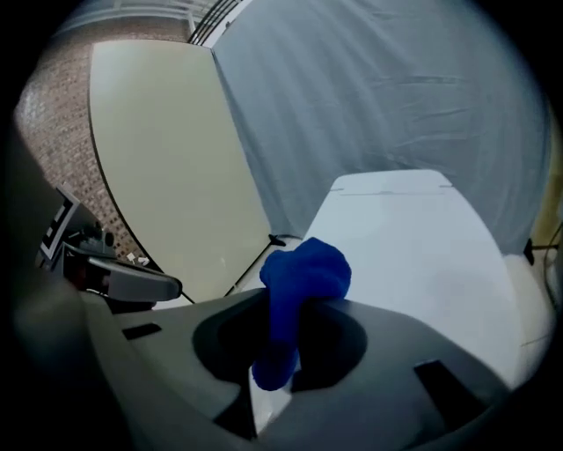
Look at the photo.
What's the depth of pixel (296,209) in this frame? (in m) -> Pixel (296,209) sits about 0.948 metres away.
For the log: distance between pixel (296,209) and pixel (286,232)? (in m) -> Around 0.277 metres, point to point.
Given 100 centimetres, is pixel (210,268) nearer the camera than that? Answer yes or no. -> yes
